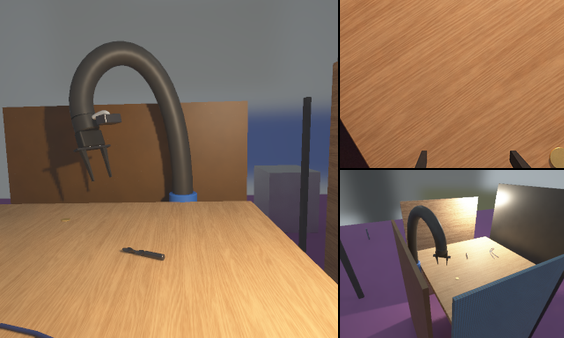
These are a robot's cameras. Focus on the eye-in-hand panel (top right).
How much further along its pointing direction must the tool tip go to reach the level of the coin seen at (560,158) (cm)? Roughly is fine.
7 cm in the pointing direction.
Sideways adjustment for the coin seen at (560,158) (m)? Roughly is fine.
Roughly 0.11 m to the right.
